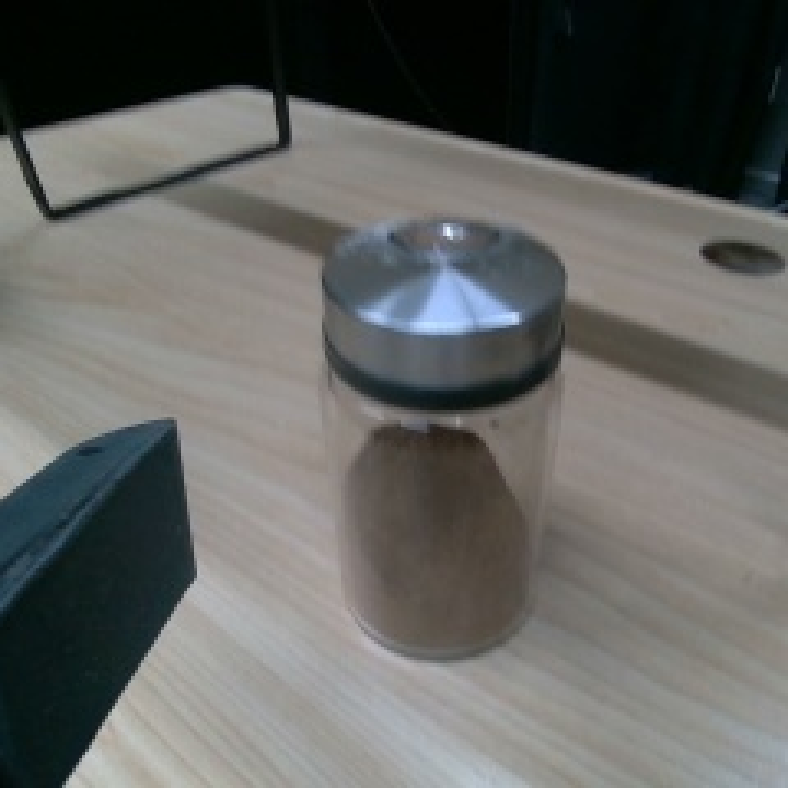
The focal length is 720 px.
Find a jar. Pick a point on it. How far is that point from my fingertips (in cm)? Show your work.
Where the fingertips would meet: at (514, 435), depth ≈ 11.2 cm
Jar: at (441, 287), depth ≈ 16.2 cm
Ahead = object depth − fingertip depth = 16.2 − 11.2 = 5.0 cm
Right of the fingertips ≈ -1.3 cm
Down from the fingertips ≈ -3.1 cm
Straight-line distance = √(ahead² + right² + down²) = √(5.0² + (-1.3)² + (-3.1)²) = 6.0 cm
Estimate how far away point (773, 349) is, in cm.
35.8
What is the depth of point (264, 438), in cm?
29.3
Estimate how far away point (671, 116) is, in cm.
210.2
